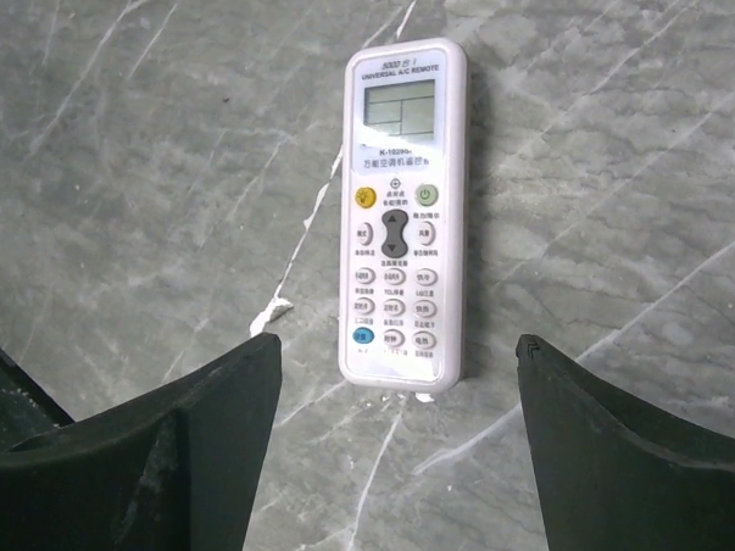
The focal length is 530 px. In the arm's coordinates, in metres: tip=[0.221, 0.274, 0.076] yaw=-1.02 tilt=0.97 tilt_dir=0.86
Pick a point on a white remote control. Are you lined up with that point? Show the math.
White remote control: at (405, 104)
Spot straight below the gripper: (452, 333)
Offset right in the picture ≈ -0.018 m
Offset up in the picture ≈ 0.086 m
Picture right, in the arm's axes = (cos(yaw), sin(yaw)) = (cos(-1.02), sin(-1.02)) = (0.523, -0.852)
Picture up, in the arm's axes = (-sin(yaw), cos(yaw)) = (0.852, 0.523)
Move = offset right × picture right + offset up × picture up = -0.018 × (0.523, -0.852) + 0.086 × (0.852, 0.523) = (0.064, 0.060) m
Target = tip + move = (0.221, 0.274) + (0.064, 0.060) = (0.285, 0.334) m
Length of the move = √(0.064² + 0.060²) = 0.088 m
Lined up (within 0.02 m)? 0.088 ≥ 0.02, so no
